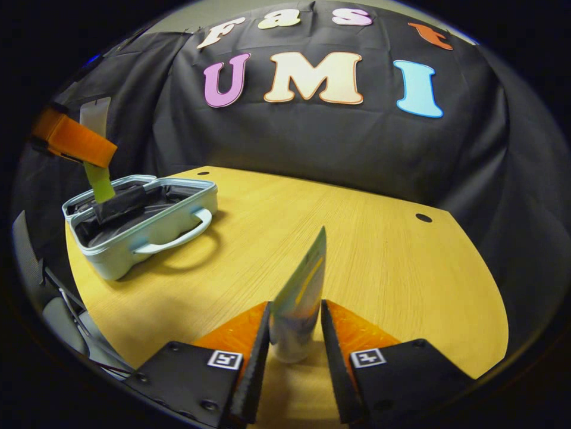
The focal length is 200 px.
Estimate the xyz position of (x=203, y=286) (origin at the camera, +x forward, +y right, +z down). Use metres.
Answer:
(0.240, -0.121, 0.116)

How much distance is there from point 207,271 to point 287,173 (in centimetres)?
57.3

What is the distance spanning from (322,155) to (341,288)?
0.563 m

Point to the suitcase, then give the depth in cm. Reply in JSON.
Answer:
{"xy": [155, 229], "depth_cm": 26.4}

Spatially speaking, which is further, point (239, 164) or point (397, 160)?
point (239, 164)

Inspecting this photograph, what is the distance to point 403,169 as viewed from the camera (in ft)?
1.896

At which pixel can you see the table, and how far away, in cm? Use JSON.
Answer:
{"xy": [393, 269], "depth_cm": 28.4}

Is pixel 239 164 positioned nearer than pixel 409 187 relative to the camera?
No

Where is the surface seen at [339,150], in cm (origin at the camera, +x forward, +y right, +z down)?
(63.7, 19.3, -26.6)

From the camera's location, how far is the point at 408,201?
62.2 centimetres

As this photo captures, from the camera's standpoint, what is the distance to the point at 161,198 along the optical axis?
1.546 ft

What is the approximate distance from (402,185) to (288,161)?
456 millimetres

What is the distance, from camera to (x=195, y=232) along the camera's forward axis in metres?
0.287

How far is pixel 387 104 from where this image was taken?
49.6 cm

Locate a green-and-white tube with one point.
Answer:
(306,277)

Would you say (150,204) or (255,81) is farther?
(255,81)

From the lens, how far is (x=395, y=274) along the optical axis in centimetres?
27.2

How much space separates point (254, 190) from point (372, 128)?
479mm

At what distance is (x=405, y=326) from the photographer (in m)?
0.171

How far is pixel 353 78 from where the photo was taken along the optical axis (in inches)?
19.45
